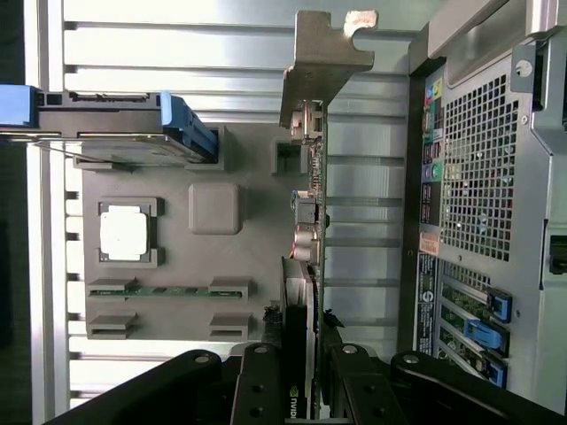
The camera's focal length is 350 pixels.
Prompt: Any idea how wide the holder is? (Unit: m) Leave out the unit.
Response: 0.029

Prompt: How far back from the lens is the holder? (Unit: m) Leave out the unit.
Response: 0.192

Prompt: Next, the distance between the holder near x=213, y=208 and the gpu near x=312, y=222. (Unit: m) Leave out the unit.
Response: 0.070

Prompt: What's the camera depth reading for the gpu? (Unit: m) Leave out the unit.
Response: 0.144

